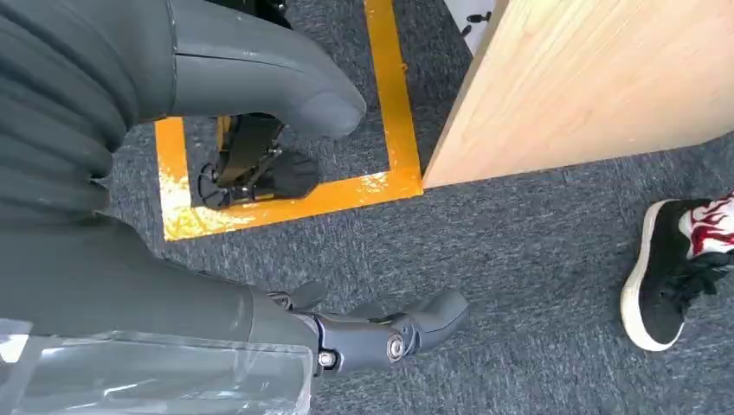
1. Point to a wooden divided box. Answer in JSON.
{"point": null}
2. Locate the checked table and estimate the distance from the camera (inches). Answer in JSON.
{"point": null, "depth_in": null}
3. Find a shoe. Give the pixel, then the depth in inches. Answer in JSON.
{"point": [675, 276], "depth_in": 24.7}
